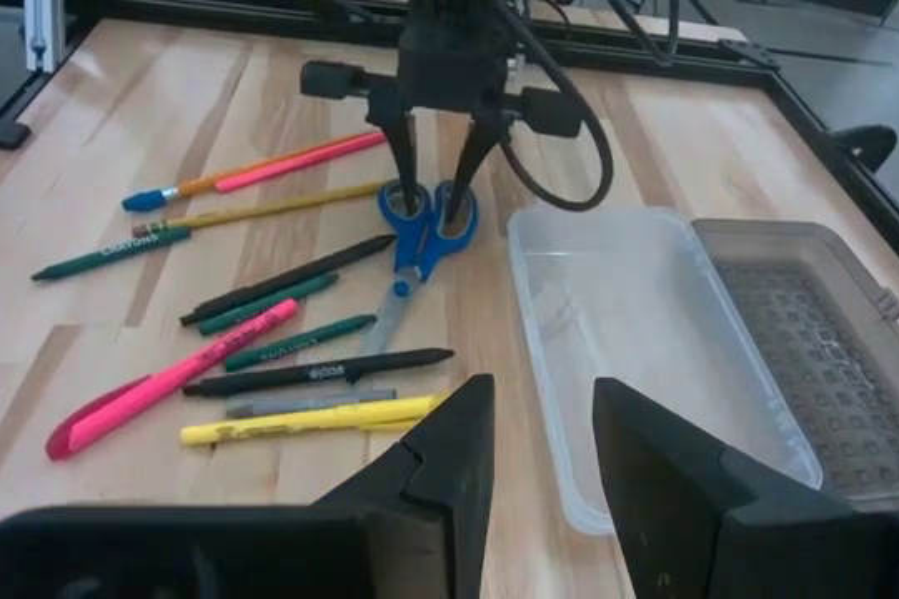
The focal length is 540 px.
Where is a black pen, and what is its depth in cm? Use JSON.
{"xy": [350, 368], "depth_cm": 30.7}
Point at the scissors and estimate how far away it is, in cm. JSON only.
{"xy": [432, 238], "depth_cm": 38.6}
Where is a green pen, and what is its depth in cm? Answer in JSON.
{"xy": [247, 358], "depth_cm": 30.2}
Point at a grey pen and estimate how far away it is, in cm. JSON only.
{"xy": [243, 408], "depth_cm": 28.5}
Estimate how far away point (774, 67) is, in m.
0.652
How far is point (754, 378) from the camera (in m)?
0.305
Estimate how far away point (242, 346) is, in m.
0.309
